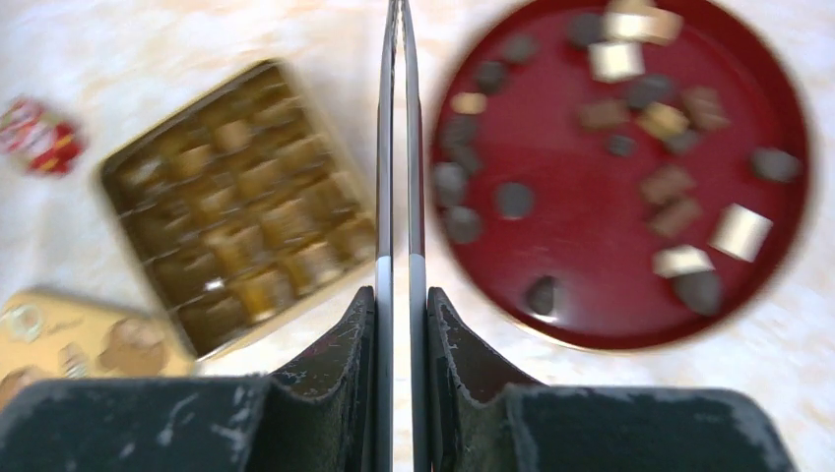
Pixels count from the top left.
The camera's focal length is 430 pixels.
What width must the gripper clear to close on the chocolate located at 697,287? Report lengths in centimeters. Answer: To fit around the chocolate located at 697,287, the fingers should spread 3.2 cm.
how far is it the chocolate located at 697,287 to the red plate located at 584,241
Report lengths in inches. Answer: The red plate located at 584,241 lies at a distance from the chocolate located at 697,287 of about 3.5 in.
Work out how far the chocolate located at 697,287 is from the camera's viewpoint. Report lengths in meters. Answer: The chocolate located at 697,287 sits 0.325 m from the camera.
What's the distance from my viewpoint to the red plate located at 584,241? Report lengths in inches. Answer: Measured from the camera, the red plate located at 584,241 is 13.9 in away.
